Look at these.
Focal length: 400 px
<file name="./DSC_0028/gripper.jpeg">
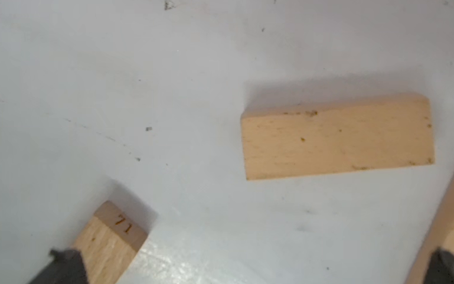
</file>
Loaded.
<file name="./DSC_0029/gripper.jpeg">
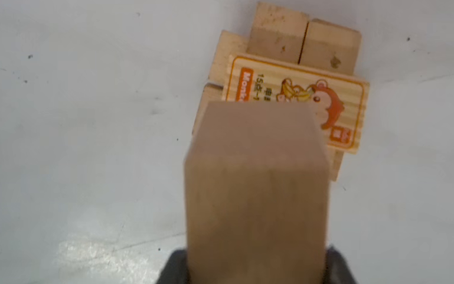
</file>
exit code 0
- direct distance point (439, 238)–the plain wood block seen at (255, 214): 187 millimetres
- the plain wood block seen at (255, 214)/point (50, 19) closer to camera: The plain wood block seen at (255, 214)
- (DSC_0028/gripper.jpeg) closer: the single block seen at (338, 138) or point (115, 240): The single block seen at (338, 138)
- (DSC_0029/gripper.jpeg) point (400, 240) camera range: 233 millimetres
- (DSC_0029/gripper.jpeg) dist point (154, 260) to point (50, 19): 144 millimetres
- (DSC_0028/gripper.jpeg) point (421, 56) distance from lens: 158 millimetres
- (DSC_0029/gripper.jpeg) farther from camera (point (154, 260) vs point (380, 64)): Point (154, 260)
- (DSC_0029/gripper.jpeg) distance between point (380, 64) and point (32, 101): 201 millimetres
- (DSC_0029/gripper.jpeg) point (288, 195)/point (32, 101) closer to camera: Point (288, 195)
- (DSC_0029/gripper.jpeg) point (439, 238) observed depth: 230 millimetres
